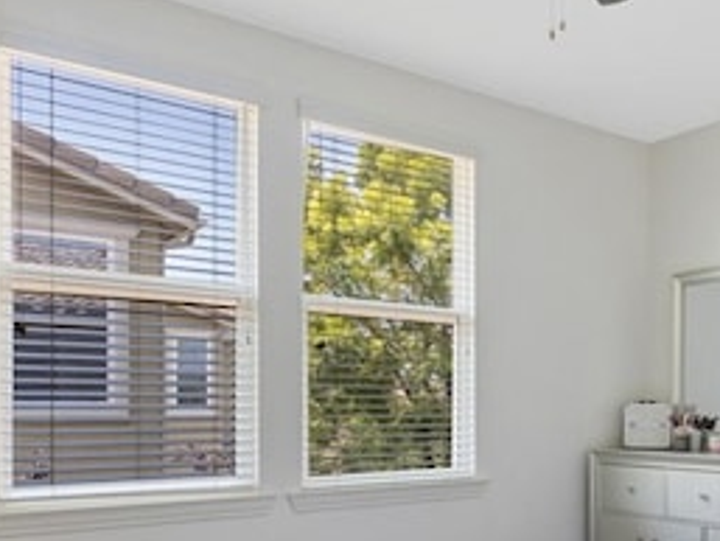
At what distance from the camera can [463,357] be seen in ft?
12.3

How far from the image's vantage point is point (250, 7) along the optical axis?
3297 mm

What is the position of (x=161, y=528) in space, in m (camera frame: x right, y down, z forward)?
(-0.68, 0.93, 3.04)

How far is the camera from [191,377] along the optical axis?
3209 millimetres

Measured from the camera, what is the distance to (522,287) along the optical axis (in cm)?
389

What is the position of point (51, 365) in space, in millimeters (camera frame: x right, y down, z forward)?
(-984, 336, 2993)

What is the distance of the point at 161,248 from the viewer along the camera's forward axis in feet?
10.5

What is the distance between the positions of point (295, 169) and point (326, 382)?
2.80 ft

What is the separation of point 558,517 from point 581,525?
16 centimetres

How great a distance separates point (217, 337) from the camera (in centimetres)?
326

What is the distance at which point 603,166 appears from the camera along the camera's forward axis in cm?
423

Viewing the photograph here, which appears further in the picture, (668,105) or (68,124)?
(668,105)

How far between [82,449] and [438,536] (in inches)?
57.7

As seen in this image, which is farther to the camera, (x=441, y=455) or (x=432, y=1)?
(x=441, y=455)

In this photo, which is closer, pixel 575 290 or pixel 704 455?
pixel 704 455

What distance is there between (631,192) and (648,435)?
133 cm

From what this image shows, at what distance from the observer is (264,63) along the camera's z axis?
345 centimetres

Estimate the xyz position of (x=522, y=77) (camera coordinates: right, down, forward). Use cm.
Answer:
(73, -84, 366)

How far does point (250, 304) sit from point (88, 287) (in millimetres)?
549

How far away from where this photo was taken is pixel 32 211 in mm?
3049

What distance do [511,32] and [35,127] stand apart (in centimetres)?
169
